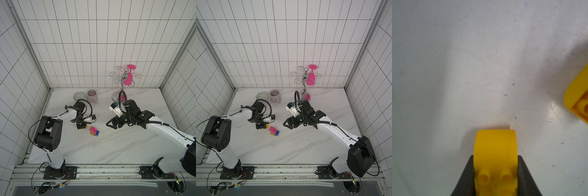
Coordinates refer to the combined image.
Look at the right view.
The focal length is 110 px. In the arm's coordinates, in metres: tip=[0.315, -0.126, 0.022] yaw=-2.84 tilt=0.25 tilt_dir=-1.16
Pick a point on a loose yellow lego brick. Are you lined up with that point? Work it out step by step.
Loose yellow lego brick: at (495, 147)
Where the gripper would land: (497, 161)
Error right in the picture ≈ -0.001 m
Error up in the picture ≈ 0.024 m
Picture right, in the arm's axes = (cos(yaw), sin(yaw)) = (cos(-2.84), sin(-2.84)) = (-0.955, -0.297)
Picture up, in the arm's axes = (-sin(yaw), cos(yaw)) = (0.297, -0.955)
Move = error right × picture right + error up × picture up = -0.001 × (-0.955, -0.297) + 0.024 × (0.297, -0.955) = (0.008, -0.023) m
New position = tip + move = (0.315, -0.126) + (0.008, -0.023) = (0.323, -0.149) m
Length of the move = √(0.008² + (-0.023)²) = 0.024 m
Lined up (within 0.02 m)? 0.024 ≥ 0.02, so no
